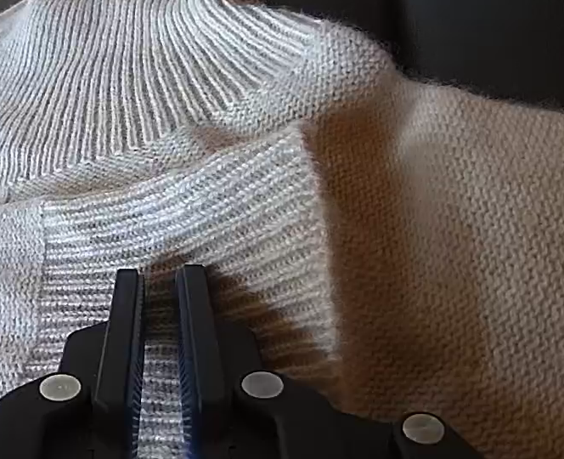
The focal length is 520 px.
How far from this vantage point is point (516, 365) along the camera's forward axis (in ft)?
0.324

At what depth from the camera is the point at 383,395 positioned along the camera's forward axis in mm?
105

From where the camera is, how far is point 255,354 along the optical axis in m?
0.093

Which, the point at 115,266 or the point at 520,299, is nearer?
the point at 520,299

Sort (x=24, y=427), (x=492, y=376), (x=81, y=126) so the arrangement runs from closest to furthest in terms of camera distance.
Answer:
(x=24, y=427) → (x=492, y=376) → (x=81, y=126)

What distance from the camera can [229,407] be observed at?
0.259ft

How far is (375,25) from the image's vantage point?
0.164m

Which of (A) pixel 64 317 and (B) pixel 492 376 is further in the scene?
(A) pixel 64 317

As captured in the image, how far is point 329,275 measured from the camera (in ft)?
0.371

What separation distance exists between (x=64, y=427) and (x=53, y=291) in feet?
0.223

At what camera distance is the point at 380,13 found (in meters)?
0.167

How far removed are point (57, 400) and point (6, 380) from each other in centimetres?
6.5

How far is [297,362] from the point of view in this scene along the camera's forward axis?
108 millimetres

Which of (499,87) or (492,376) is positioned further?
(499,87)

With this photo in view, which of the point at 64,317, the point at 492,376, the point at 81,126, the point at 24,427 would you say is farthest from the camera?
the point at 81,126

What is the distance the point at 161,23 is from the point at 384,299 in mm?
132

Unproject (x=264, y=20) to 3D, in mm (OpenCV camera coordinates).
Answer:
(-4, -66, 158)

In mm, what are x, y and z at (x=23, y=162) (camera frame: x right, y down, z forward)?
(-92, -23, 171)

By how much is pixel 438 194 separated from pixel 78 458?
94mm

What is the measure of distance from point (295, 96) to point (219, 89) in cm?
2.7

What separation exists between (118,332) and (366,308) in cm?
5.2

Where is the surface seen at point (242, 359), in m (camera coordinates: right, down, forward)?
(-0.006, 0.023, 0.091)

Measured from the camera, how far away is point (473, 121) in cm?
12.7
